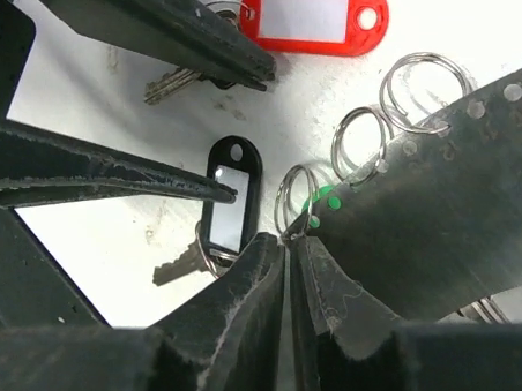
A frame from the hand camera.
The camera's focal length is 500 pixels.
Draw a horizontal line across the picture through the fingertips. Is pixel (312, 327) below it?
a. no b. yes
b
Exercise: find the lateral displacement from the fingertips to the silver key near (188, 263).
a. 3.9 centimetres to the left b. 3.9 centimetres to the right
a
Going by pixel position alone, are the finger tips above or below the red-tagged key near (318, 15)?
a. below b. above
a
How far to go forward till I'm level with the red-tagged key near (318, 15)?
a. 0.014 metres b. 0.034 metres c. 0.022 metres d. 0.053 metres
d
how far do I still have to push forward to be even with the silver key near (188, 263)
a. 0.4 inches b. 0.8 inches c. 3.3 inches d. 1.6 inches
b
